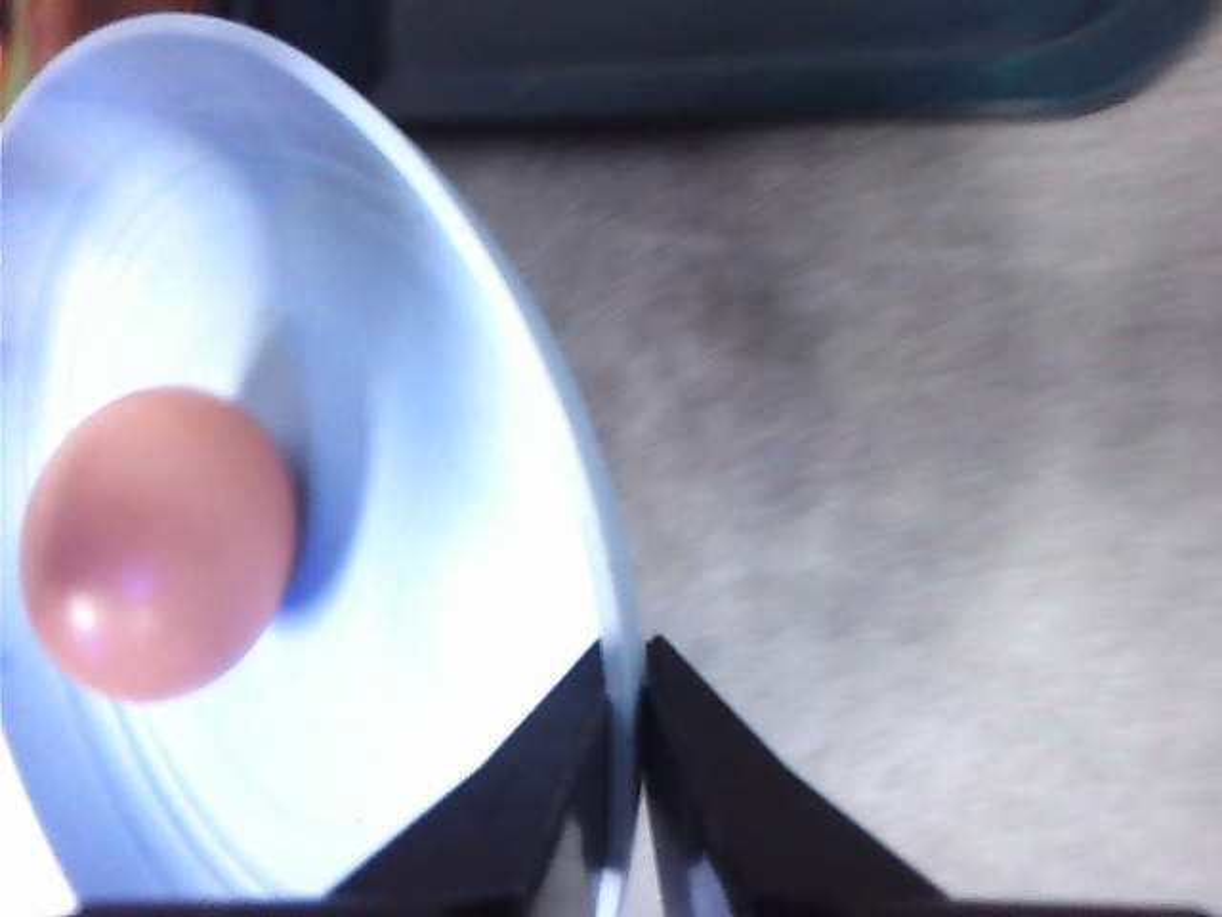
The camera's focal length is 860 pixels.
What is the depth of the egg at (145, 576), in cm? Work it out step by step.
Physical size ≈ 5.5 cm
Edges: (100, 691), (217, 398)
Size in pixels = √((217 − 100)² + (691 − 398)²) = 315 px
Distance from the camera = focal length × physical size ÷ size in pixels = 860 × 5.5 ÷ 315 = 15.0 cm
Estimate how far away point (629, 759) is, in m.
0.101
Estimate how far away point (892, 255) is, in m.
0.170
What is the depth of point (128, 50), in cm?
13.8
